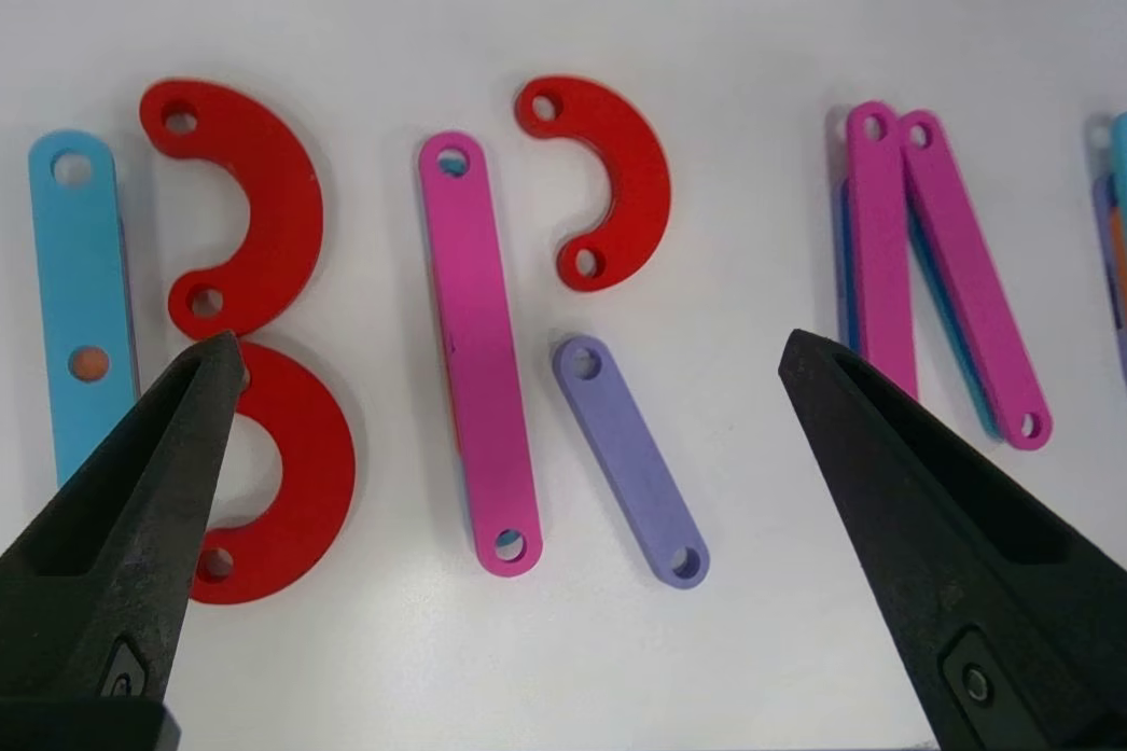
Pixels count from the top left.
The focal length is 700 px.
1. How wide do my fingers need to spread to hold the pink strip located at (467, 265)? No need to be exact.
~0.02 m.
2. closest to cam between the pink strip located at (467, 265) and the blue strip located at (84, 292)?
The blue strip.
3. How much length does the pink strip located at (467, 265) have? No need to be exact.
~0.13 m.
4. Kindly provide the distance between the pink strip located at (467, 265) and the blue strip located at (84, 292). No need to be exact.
~0.10 m.
